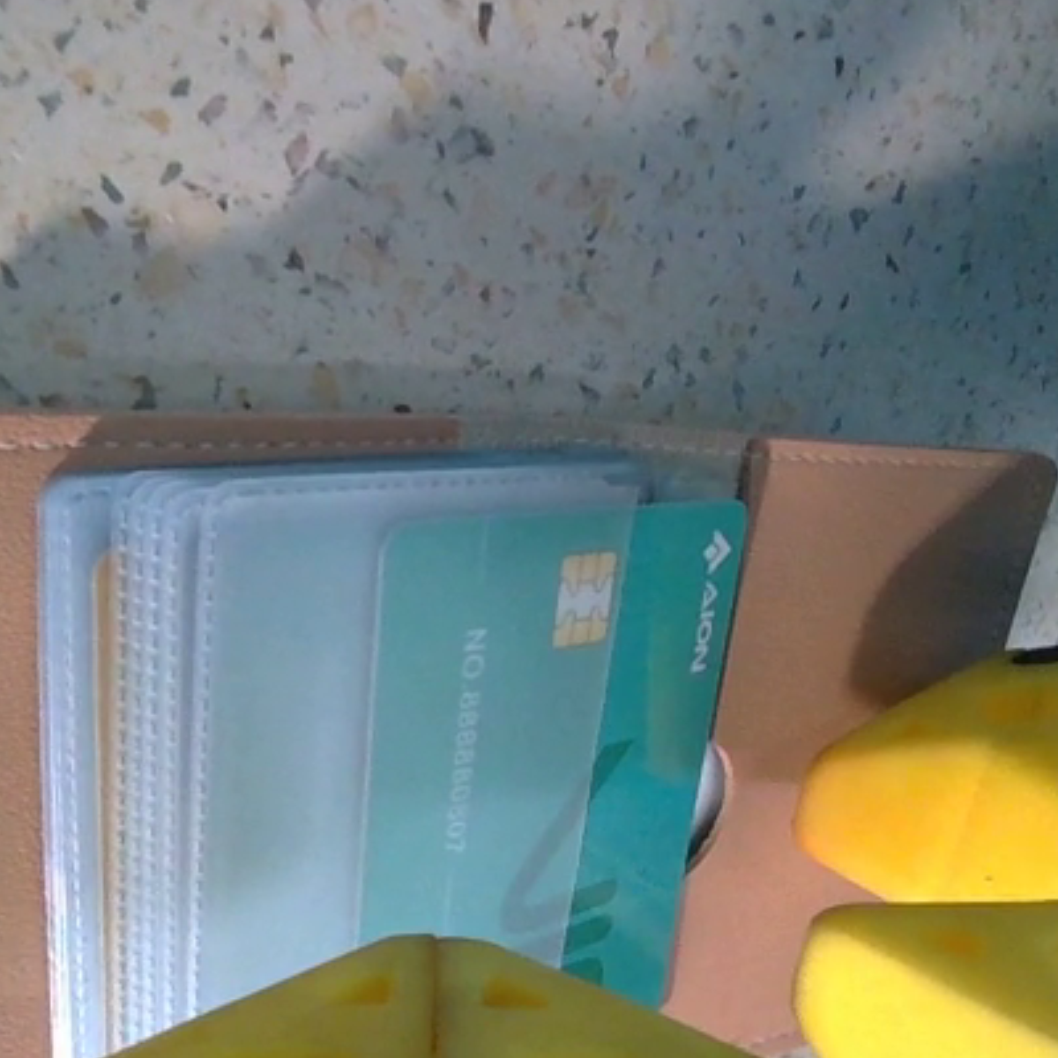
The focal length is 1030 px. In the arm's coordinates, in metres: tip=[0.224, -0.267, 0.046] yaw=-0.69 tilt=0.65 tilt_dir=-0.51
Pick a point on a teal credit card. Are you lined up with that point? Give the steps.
Teal credit card: at (488, 726)
Spot straight below the gripper: (316, 885)
Gap right in the image ≈ 0.022 m
Gap up in the image ≈ 0.013 m
Image right, in the arm's axes = (cos(yaw), sin(yaw)) = (cos(-0.69), sin(-0.69)) = (0.771, -0.637)
Image up, in the arm's axes = (-sin(yaw), cos(yaw)) = (0.637, 0.771)
Move = gap right × image right + gap up × image up = 0.022 × (0.771, -0.637) + 0.013 × (0.637, 0.771) = (0.025, -0.004) m
Target = tip + move = (0.224, -0.267) + (0.025, -0.004) = (0.249, -0.271) m
Length of the move = √(0.025² + (-0.004)²) = 0.025 m
Lined up (within 0.02 m)? 0.025 ≥ 0.02, so no
